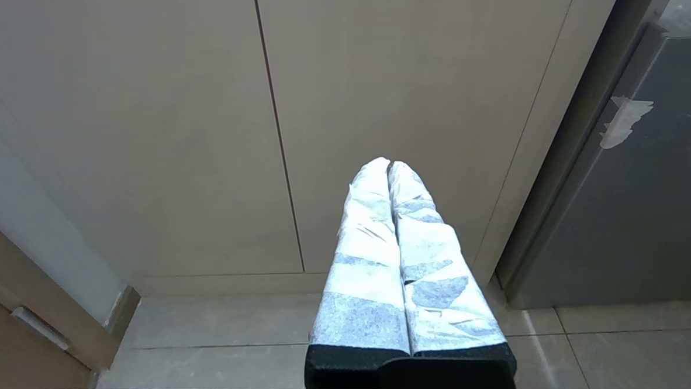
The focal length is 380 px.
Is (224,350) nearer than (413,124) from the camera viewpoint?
No

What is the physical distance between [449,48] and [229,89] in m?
0.374

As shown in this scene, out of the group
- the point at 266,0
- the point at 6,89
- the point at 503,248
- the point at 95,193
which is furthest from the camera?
the point at 503,248

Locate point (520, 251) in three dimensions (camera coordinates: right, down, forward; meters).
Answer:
(0.449, 0.144, 0.966)

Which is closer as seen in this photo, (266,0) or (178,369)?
(266,0)

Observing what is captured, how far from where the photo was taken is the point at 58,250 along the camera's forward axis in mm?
908

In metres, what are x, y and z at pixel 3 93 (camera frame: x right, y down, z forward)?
(-0.590, -0.173, 0.666)

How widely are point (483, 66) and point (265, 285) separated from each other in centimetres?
84.6

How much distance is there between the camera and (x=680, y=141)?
2.069 ft

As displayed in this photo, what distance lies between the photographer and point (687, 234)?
0.827m

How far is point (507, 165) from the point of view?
0.792 meters

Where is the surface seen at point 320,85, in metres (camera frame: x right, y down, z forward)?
(-0.043, -0.188, 0.651)

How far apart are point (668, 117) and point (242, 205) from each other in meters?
0.818

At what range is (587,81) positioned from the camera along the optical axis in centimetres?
66.5

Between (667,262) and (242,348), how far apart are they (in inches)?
44.33

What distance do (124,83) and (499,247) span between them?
3.044ft

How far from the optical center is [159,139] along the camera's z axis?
739 millimetres

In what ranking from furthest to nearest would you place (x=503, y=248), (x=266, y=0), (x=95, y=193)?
1. (x=503, y=248)
2. (x=95, y=193)
3. (x=266, y=0)

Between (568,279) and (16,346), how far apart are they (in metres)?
1.297

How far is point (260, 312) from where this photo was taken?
1.140m

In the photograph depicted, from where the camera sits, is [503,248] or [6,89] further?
[503,248]

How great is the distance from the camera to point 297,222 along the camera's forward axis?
36.45 inches

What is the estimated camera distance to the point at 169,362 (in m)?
1.065
